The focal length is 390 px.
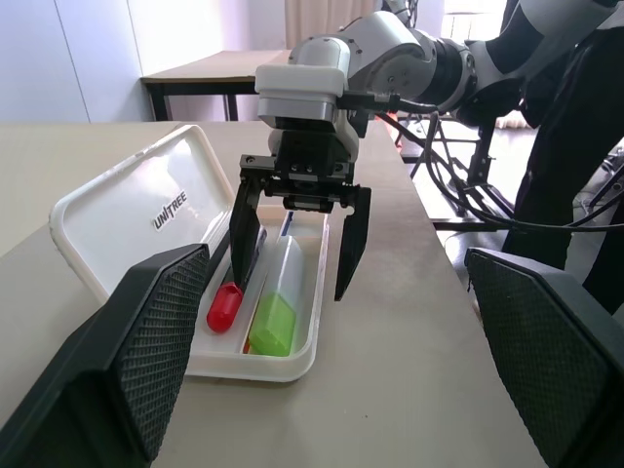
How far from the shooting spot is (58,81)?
858 mm

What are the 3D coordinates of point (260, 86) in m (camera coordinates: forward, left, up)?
(0.206, 0.027, 0.080)

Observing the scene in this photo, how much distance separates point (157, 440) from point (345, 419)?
5.12 inches

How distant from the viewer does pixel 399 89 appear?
0.311 meters

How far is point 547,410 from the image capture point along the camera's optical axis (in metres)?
0.068

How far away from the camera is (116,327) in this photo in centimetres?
6.2

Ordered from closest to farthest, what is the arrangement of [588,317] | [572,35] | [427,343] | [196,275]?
[588,317]
[196,275]
[427,343]
[572,35]

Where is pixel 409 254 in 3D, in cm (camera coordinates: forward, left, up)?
(31.5, -7.9, -1.6)

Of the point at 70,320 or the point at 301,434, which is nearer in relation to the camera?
the point at 301,434

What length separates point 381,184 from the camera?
17.98 inches

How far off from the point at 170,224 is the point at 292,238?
9.3 centimetres

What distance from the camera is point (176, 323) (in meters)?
0.079

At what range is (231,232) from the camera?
0.870ft

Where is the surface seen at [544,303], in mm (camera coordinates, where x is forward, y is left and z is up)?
(69, -42, -13)

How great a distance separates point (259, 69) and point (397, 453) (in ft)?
0.654

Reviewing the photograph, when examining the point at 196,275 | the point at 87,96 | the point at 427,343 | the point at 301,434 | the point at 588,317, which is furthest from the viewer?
the point at 87,96

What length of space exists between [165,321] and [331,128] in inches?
7.29

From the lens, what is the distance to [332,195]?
0.850 ft

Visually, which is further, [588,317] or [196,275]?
[196,275]

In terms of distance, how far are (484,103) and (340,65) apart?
184 mm

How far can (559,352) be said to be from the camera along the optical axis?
0.066 meters

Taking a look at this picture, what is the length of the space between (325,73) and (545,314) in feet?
0.553

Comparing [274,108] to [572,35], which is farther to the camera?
[572,35]
